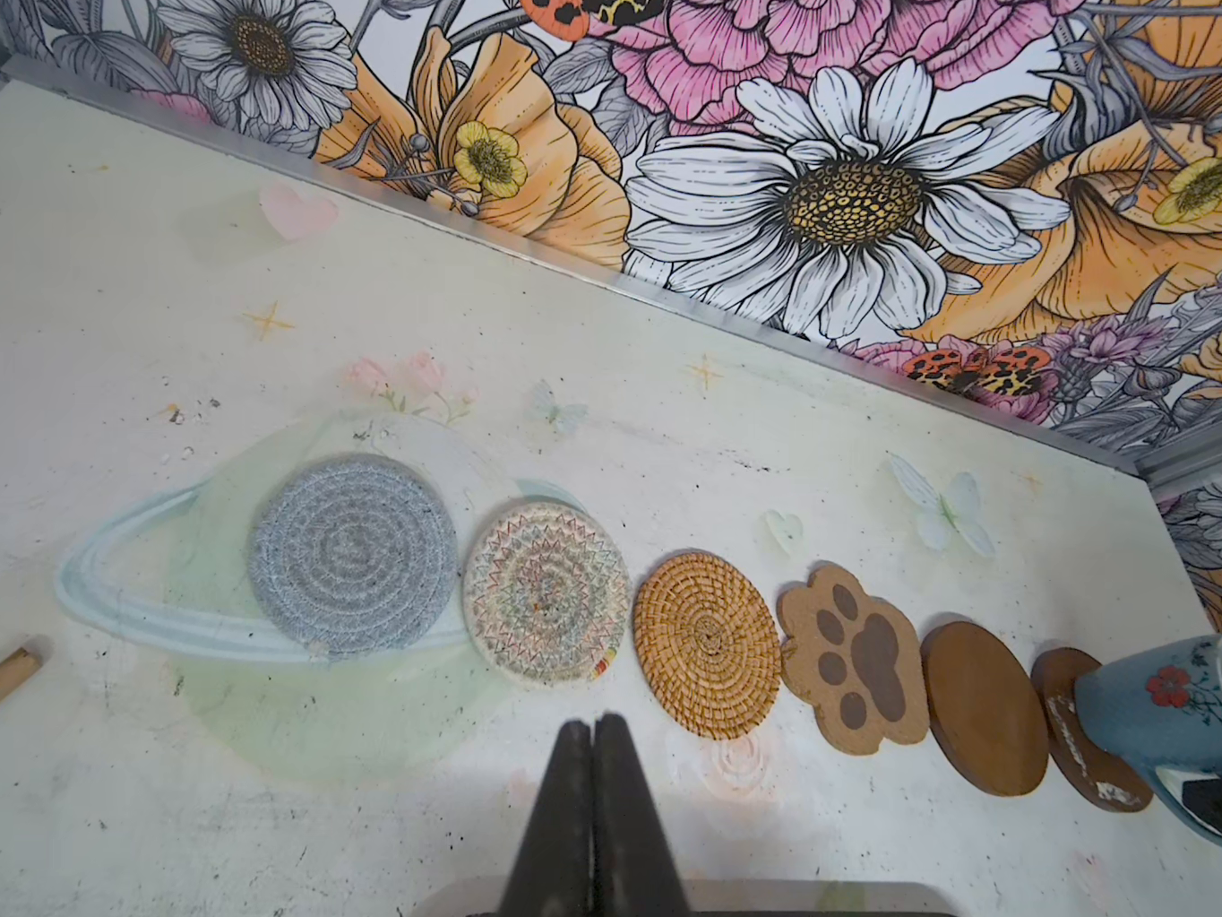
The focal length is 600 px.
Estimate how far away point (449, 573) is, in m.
0.350
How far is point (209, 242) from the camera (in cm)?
40.0
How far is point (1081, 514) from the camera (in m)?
0.620
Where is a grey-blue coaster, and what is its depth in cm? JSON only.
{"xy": [351, 552], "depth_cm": 33.5}
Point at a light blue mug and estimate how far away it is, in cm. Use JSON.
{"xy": [1193, 705], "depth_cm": 39.5}
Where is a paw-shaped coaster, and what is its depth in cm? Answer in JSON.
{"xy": [853, 653], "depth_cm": 42.6}
